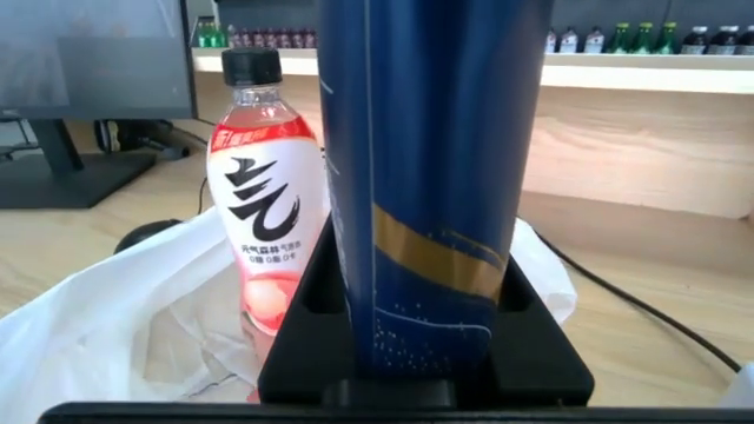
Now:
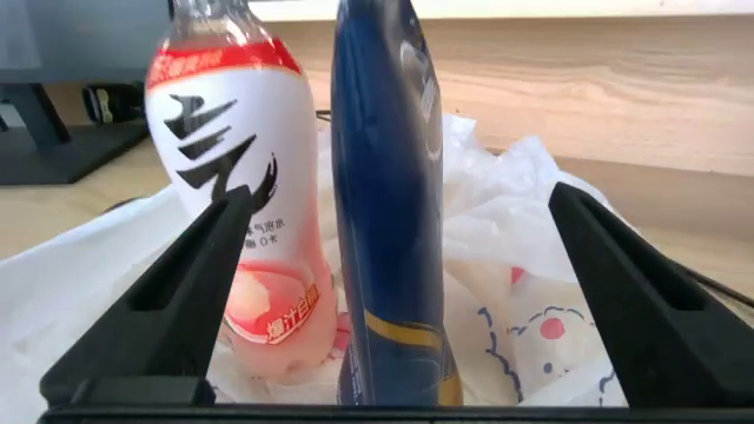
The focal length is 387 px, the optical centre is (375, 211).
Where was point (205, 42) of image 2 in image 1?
[256, 123]
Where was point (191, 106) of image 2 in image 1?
[245, 165]
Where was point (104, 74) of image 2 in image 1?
[120, 112]
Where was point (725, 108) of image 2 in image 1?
[648, 154]
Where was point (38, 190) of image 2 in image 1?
[58, 213]
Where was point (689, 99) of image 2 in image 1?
[621, 146]
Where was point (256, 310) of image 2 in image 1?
[275, 310]
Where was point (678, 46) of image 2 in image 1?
[608, 104]
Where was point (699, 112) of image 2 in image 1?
[629, 157]
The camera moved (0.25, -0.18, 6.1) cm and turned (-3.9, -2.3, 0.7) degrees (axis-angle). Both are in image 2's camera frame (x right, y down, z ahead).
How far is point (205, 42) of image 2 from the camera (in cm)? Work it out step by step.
Same point in image 1: (256, 123)
Lens distortion: small
Corrected for the turn = (256, 123) rotated by (3.9, 2.3, -0.7) degrees = (270, 97)
Shift in x = 270 - 205 = 65 px
Pixels from centre = 270 - 375 = -105 px
Depth = (focal length * move right - pixels from centre * move ahead) / shift = (387 * 0.25 - (-105) * 6.1) / 65 = (96.75 - (-640.5)) / 65 = 737.25 / 65 = 11.3 cm
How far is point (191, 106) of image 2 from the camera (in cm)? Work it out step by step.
Same point in image 1: (245, 165)
Lens distortion: small
Corrected for the turn = (245, 165) rotated by (3.9, 2.3, -0.7) degrees = (260, 140)
Shift in x = 260 - 191 = 69 px
Pixels from centre = 260 - 375 = -115 px
Depth = (focal length * move right - pixels from centre * move ahead) / shift = (387 * 0.25 - (-115) * 6.1) / 69 = (96.75 - (-701.5)) / 69 = 798.25 / 69 = 11.6 cm
